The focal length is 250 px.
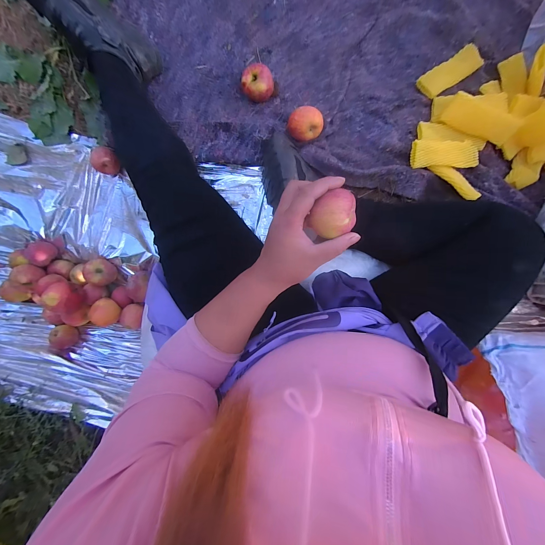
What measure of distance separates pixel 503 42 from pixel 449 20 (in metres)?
0.154

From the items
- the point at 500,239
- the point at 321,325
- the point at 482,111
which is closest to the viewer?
the point at 321,325

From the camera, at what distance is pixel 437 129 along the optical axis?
59.5 centimetres

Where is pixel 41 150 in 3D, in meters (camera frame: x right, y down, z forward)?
(-0.631, -0.334, 0.679)

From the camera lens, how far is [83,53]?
22.39 inches

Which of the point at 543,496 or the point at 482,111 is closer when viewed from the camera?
the point at 543,496

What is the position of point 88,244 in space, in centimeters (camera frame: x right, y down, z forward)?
(-52.7, -7.9, 71.1)

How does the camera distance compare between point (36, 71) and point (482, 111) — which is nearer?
point (482, 111)

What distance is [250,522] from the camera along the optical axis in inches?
6.28

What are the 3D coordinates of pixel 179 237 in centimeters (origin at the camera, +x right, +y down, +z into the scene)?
(-18.8, -7.0, 50.3)

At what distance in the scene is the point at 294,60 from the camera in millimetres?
648

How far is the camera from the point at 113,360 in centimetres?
70.6

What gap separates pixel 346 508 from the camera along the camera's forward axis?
7.11 inches

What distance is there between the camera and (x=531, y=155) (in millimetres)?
602

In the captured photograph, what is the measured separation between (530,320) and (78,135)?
1.334m

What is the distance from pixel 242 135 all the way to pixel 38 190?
0.609 meters

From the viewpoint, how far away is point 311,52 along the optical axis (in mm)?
639

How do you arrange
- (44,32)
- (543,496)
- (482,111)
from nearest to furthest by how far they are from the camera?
(543,496) < (482,111) < (44,32)

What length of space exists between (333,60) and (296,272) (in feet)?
2.044

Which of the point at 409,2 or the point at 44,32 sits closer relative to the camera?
the point at 409,2

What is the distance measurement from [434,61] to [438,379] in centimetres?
77.3

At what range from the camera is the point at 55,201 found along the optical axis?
711 mm
